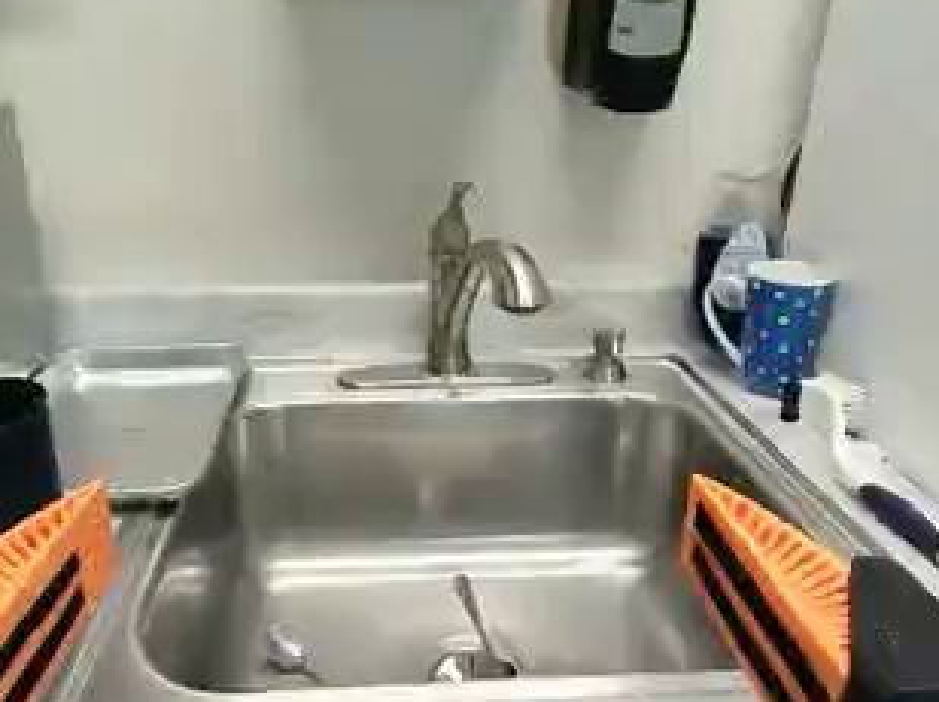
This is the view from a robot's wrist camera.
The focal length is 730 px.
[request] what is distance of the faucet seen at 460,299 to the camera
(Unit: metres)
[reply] 0.799 metres
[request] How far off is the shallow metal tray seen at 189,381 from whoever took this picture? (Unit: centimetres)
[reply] 87.2 centimetres
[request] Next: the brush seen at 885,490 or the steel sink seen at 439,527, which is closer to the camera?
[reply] the brush
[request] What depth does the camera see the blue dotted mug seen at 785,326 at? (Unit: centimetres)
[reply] 80.6 centimetres
